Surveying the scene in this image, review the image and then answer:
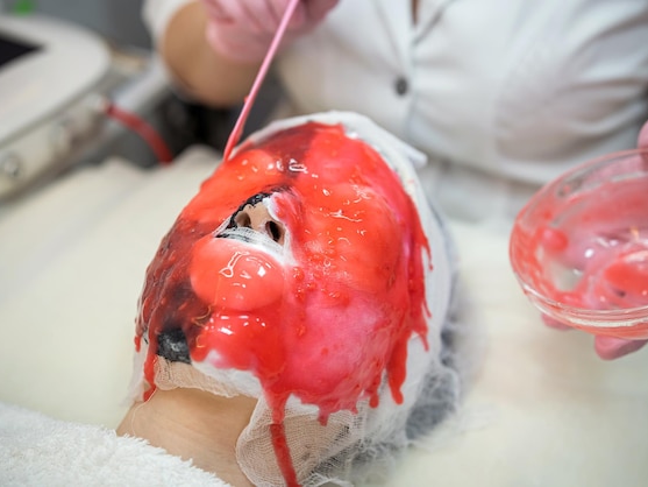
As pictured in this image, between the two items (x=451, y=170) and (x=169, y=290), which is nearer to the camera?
(x=169, y=290)

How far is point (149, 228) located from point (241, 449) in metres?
0.29

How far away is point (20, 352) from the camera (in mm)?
647

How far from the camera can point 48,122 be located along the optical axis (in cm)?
88

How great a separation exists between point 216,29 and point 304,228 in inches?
14.6

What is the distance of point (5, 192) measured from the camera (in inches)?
33.4

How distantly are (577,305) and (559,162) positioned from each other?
232 mm

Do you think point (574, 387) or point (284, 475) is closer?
point (284, 475)

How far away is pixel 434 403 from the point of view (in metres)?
0.59

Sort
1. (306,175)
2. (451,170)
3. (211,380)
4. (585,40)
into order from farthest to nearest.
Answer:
(451,170)
(585,40)
(306,175)
(211,380)

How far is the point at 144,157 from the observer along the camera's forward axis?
111 centimetres

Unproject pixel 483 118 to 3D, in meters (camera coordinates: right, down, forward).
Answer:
(0.18, -0.14, 0.73)

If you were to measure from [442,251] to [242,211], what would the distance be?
0.22m

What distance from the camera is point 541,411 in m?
0.57

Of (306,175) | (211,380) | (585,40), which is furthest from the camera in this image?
(585,40)

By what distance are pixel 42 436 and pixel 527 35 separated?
58 centimetres

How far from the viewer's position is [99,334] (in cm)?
64

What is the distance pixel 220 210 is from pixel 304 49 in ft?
1.22

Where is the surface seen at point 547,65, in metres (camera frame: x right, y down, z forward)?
(0.23, -0.18, 0.68)

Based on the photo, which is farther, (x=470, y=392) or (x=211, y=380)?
(x=470, y=392)

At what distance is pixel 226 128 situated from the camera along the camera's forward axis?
1.02 metres

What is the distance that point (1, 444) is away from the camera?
0.47 metres

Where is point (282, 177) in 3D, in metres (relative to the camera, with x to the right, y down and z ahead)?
(-0.03, -0.05, 0.51)
